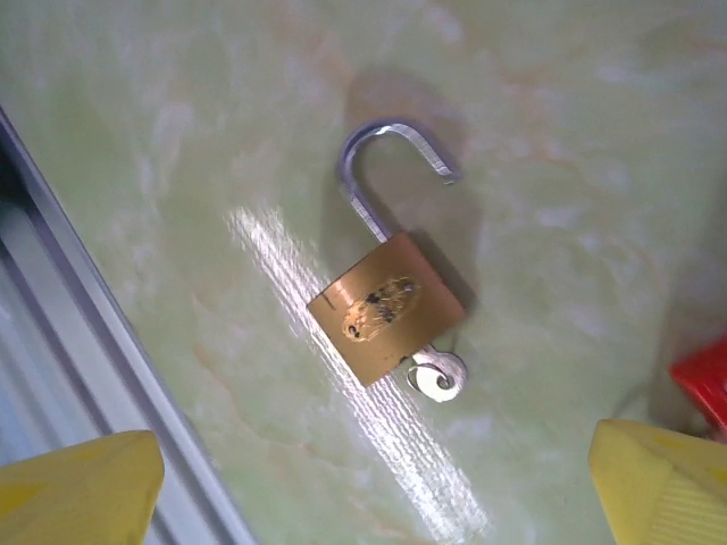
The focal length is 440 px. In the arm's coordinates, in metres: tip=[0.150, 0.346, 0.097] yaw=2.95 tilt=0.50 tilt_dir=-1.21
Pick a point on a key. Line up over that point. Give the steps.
Key: at (437, 376)
Going straight down, the gripper lands at: (430, 365)
Gap right in the picture: about 0.003 m
Gap up in the picture: about -0.004 m
Picture right, in the arm's axes = (cos(yaw), sin(yaw)) = (cos(2.95), sin(2.95)) = (-0.982, 0.190)
Picture up, in the arm's axes = (-sin(yaw), cos(yaw)) = (-0.190, -0.982)
Move = gap right * picture right + gap up * picture up = 0.003 * (-0.982, 0.190) + (-0.004) * (-0.190, -0.982) = (-0.002, 0.004) m
Goal = tip + move = (0.150, 0.346) + (-0.002, 0.004) = (0.148, 0.350) m
Length of the move = sqrt((-0.002)^2 + 0.004^2) = 0.004 m
Already lined up (within 0.02 m)? 0.004 < 0.02, so yes
